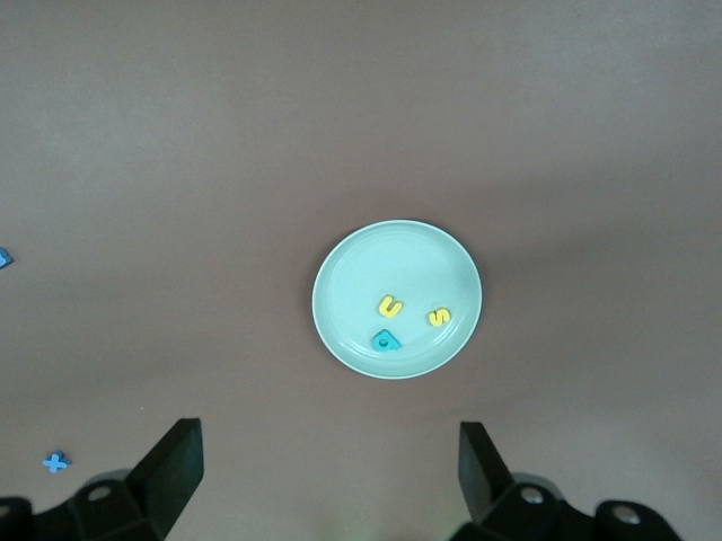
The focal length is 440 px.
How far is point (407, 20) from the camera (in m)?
0.445
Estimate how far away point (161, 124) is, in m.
0.464
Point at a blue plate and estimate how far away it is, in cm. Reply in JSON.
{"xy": [410, 262], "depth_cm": 51.6}
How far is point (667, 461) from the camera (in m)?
0.614
